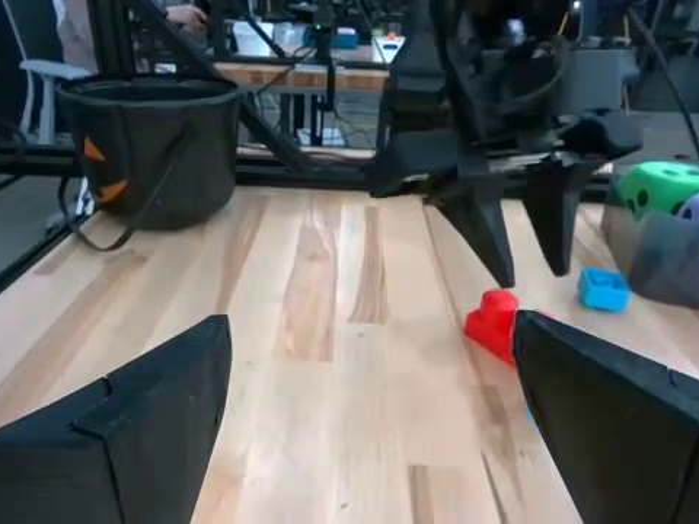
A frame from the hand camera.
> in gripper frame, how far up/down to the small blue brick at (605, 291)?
down: 11.1 cm
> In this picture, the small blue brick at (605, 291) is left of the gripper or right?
right
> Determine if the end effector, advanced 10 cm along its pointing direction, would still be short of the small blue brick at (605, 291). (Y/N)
Y
